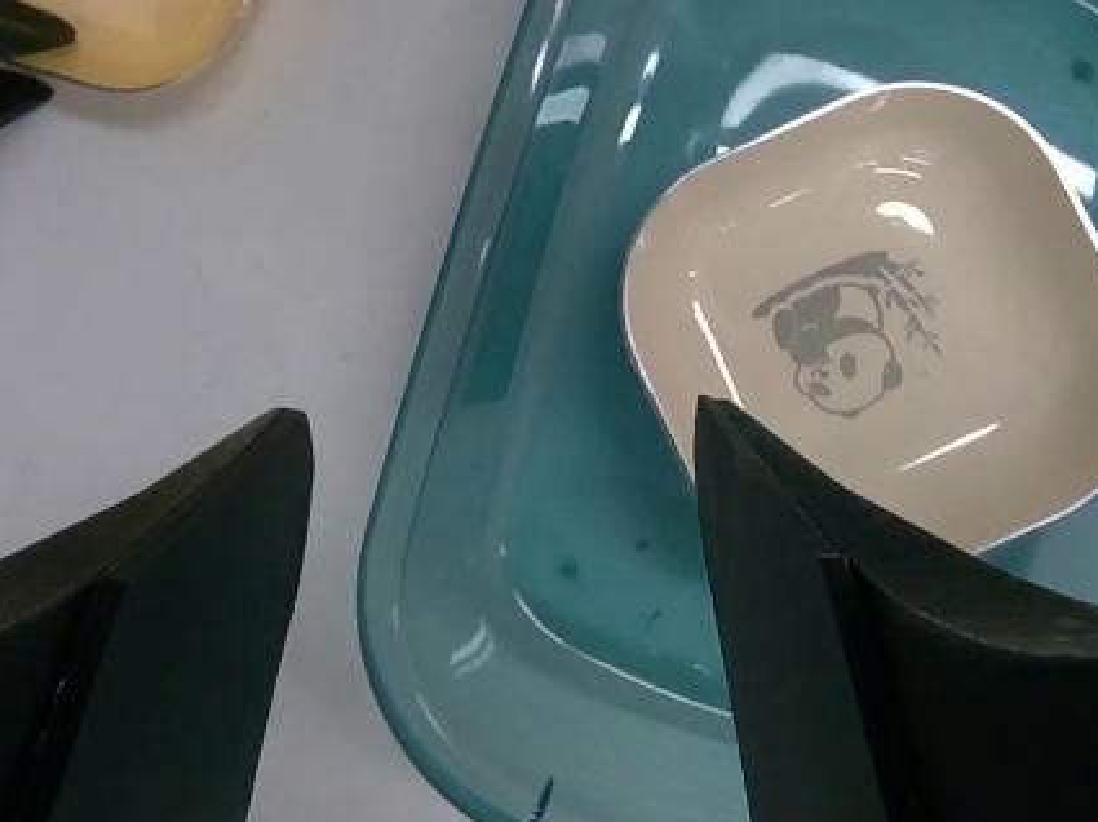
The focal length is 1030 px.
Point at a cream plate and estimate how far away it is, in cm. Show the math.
Position in the image: (884, 277)
Endpoints: (676, 444), (1094, 235)
Apparent size = sqrt((1094 - 676)^2 + (444 - 235)^2) = 467 px
Actual size ≈ 14.7 cm
Distance = focal length * actual size / apparent size = 1030 * 14.7 / 467 = 32.4 cm
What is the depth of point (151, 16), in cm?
42.0
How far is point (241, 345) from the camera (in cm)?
40.9
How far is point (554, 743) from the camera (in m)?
0.34
